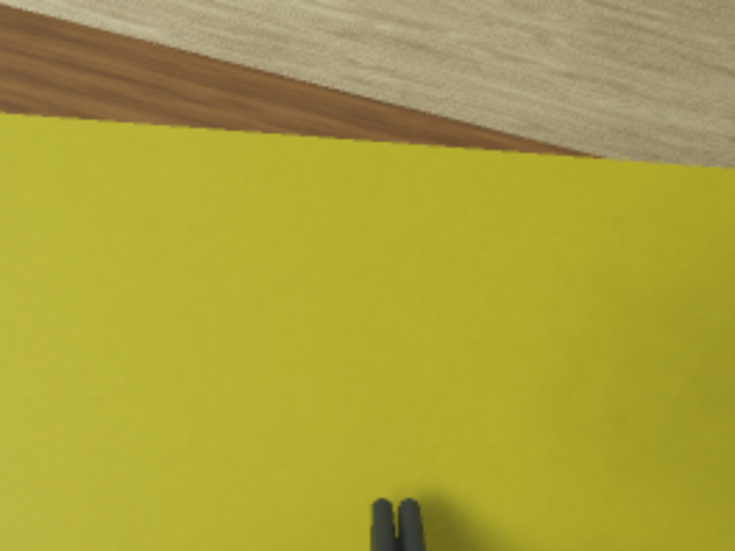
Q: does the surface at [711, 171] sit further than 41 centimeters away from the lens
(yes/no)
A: no
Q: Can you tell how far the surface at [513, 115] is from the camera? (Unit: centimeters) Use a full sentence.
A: The z-distance from the camera to the surface at [513, 115] is 114.0 centimeters.
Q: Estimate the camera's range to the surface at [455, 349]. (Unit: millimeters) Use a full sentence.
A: Measured from the camera, the surface at [455, 349] is 169 millimeters away.
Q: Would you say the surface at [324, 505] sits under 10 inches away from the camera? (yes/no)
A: yes
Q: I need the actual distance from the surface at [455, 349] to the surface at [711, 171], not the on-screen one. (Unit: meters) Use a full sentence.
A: A straight line from the surface at [455, 349] to the surface at [711, 171] would be 0.055 meters long.
